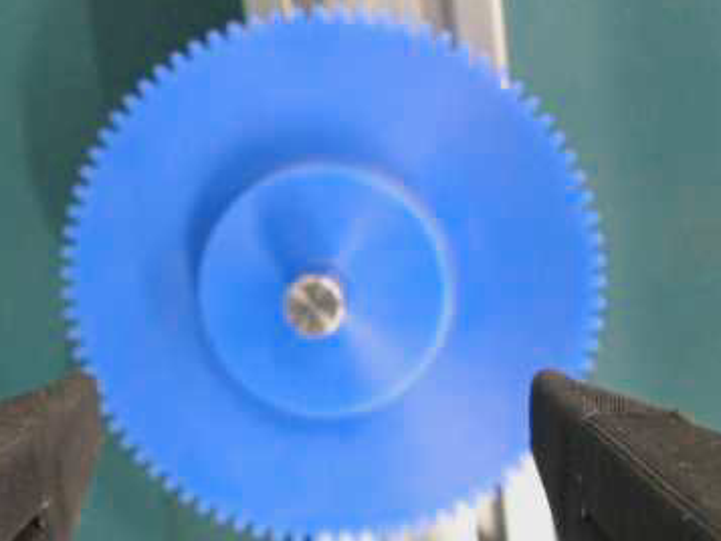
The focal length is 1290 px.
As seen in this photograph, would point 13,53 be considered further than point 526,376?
Yes

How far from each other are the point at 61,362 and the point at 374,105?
0.120 metres

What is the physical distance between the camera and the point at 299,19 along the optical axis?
28.5 cm

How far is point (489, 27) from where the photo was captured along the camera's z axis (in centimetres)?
30.3

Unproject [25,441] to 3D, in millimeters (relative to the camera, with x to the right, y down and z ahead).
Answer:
(-35, 18, 134)

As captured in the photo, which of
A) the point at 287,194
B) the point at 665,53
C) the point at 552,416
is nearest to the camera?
the point at 552,416

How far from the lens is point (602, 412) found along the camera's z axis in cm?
14.0

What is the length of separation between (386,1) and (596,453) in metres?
0.189

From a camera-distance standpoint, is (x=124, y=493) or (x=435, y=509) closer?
(x=435, y=509)

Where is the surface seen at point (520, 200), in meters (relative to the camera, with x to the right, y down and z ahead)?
(0.035, -0.015, 0.285)

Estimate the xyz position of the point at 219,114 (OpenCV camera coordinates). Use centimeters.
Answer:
(-3.1, -3.5, 28.8)

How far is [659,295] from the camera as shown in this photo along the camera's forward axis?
33.2 cm

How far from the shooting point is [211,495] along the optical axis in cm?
29.8

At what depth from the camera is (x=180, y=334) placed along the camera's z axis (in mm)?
293

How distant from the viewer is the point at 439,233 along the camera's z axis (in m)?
0.283

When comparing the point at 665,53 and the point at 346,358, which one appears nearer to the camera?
the point at 346,358

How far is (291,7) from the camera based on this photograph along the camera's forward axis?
305mm

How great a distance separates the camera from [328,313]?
26.7 centimetres

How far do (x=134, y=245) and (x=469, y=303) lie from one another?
7.7 centimetres

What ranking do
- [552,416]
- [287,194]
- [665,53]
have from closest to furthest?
[552,416] < [287,194] < [665,53]

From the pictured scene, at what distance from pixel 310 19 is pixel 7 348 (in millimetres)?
130

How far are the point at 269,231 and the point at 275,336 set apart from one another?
2.3cm

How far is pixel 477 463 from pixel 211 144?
0.309 ft
